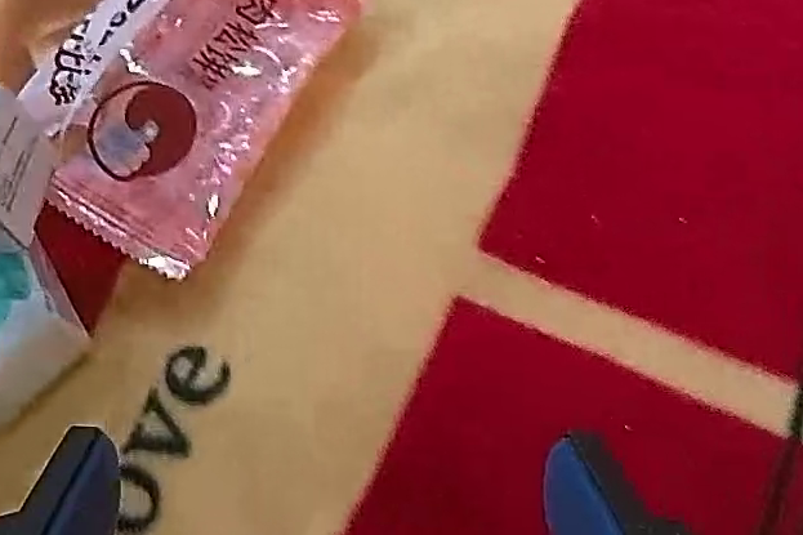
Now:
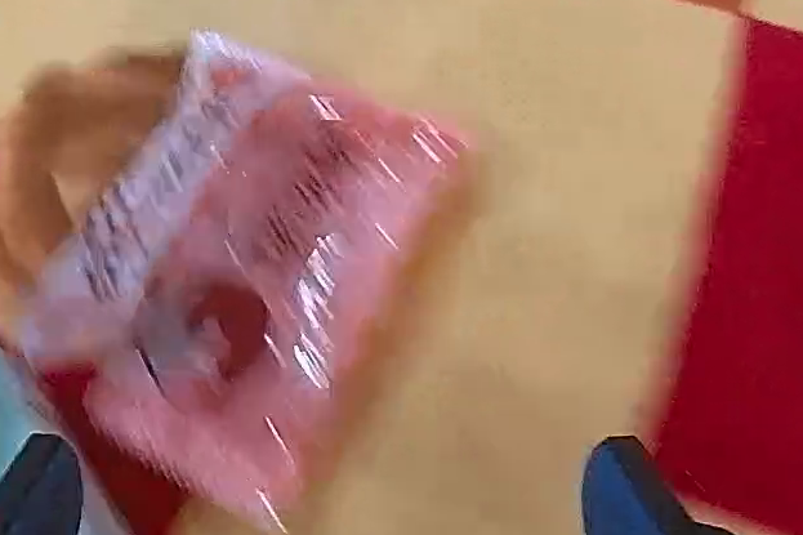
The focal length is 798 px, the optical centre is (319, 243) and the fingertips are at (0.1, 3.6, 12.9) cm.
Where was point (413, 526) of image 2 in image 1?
[296, 286]
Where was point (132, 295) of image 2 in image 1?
[88, 103]
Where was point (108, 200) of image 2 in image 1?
[77, 35]
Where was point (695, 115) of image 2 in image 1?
out of view
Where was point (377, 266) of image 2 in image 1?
[285, 93]
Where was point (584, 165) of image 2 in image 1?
[461, 32]
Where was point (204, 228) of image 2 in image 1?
[152, 55]
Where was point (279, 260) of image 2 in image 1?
[208, 82]
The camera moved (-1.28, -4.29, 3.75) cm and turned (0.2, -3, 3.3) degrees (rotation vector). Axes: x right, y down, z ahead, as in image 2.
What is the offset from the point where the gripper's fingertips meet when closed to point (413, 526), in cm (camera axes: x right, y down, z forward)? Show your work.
Match in image 1: (296, 286)
Lens distortion: small
With the camera's turn undone = (296, 286) rotated by (-0.2, 3, -3.3) degrees = (340, 289)
Parallax in y = 289 − 526 = -237 px
Pixels from centre = 289 − 243 = 46 px
Depth = (focal length × move down − pixels from centre × move ahead) ÷ parallax = (798 × (-4.29) − 46 × 3.75) ÷ (-237) = (-3423.42 − 172.5) ÷ (-237) = -3595.92 ÷ (-237) = 15.2 cm
Right of the camera ≈ 1.9 cm
Down from the camera ≈ 5.6 cm
Offset = (right, down, depth) − fingertips = (1.9, 5.6, 15.2) − (0.1, 3.6, 12.9) = (1.8, 2.0, 2.3) cm
Would the fingertips close on that exact spot? no
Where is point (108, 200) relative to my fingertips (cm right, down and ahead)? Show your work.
Match in image 1: (77, 35)
Lens distortion: too large to triangulate
Depth ≈ 16.1 cm
Right of the camera = (x − centre x) × depth ÷ focal length = (108 − 319) × 16.1 ÷ 798 = -4.3 cm
Down from the camera = (y − centre y) × depth ÷ focal length = (200 − 243) × 16.1 ÷ 798 = -0.9 cm
Offset = (right, down, depth) − fingertips = (-4.3, -0.9, 16.1) − (0.1, 3.6, 12.9) = (-4.4, -4.5, 3.2) cm
Would the fingertips close on that exact spot? no
